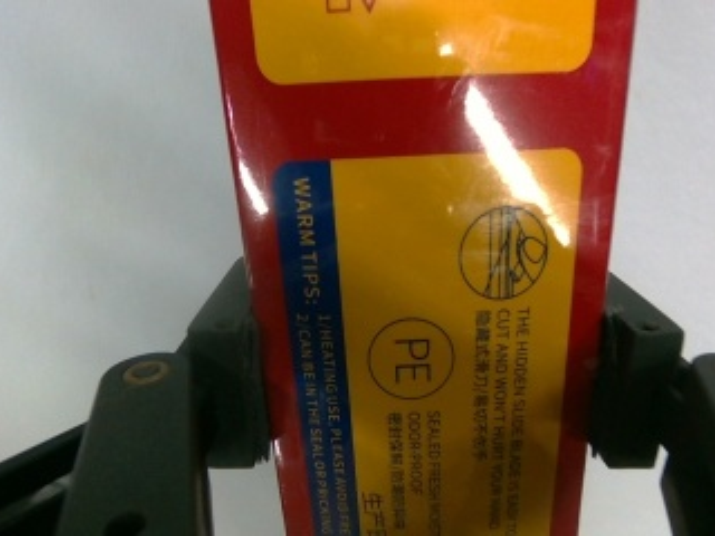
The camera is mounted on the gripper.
viewer distance to the box at (416, 224): 7.1 centimetres.
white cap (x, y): White cap not found.
the spot at pixel (184, 144) z-depth: 12.9 centimetres.
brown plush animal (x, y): No brown plush animal visible.
the spot at pixel (161, 115) depth: 12.6 centimetres.
